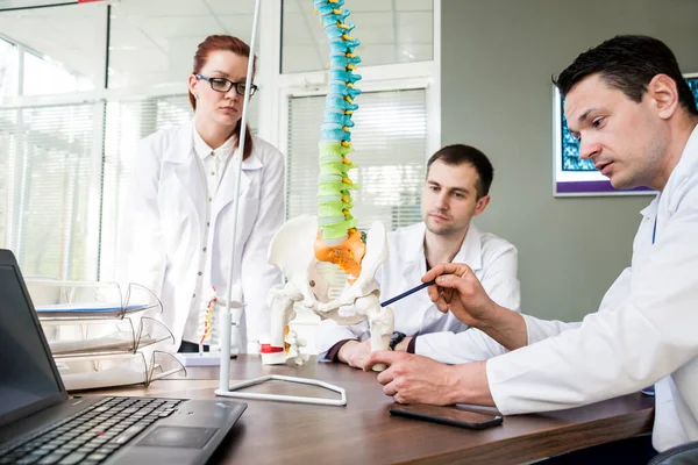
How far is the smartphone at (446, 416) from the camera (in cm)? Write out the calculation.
Edges: (390, 407), (501, 424)
Real size across the line of sight ~ 15.7 cm
Apparent size = sqrt((501 - 390)**2 + (424 - 407)**2) = 112 px
Focal length ~ 580 px
Depth = focal length * real size / apparent size = 580 * 15.7 / 112 = 81.3 cm
